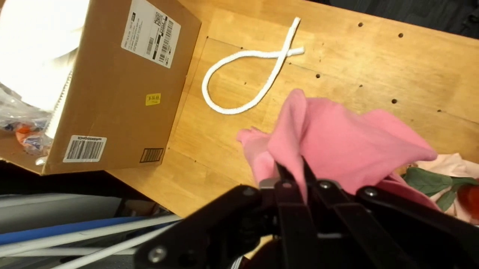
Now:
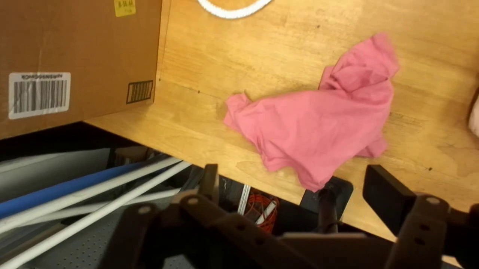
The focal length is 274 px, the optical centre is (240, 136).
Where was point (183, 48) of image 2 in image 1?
[190, 128]
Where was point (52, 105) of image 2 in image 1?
[90, 157]
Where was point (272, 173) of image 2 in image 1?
hidden
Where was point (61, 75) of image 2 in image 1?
[101, 139]
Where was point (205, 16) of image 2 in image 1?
[208, 110]
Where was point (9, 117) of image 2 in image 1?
[63, 161]
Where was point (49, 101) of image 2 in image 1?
[88, 154]
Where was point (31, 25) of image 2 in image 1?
[92, 109]
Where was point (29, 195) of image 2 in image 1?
[42, 229]
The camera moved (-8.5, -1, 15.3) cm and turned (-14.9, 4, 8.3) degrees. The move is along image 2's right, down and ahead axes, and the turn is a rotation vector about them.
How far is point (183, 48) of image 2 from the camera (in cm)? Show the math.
Match in image 1: (190, 128)
Lens distortion: small
Corrected for the turn = (190, 128) rotated by (14.9, -4, -8.3) degrees = (161, 63)
Shift in x = 161 - 183 = -22 px
Pixels from centre = 161 - 240 = -79 px
Depth = (focal length * move right - pixels from centre * move ahead) / shift = (274 * (-8.5) - (-79) * 15.3) / (-22) = (-2329 - (-1208.7)) / (-22) = -1120.3 / (-22) = 50.9 cm
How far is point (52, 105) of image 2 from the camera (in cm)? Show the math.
Match in image 1: (90, 157)
Lens distortion: small
Corrected for the turn = (90, 157) rotated by (14.9, -4, -8.3) degrees = (63, 109)
Shift in x = 63 - 52 = 11 px
Pixels from centre = 63 - 240 = -177 px
Depth = (focal length * move right - pixels from centre * move ahead) / shift = (274 * (-8.5) - (-177) * 15.3) / 11 = (-2329 - (-2708.1)) / 11 = 379.1 / 11 = 34.5 cm
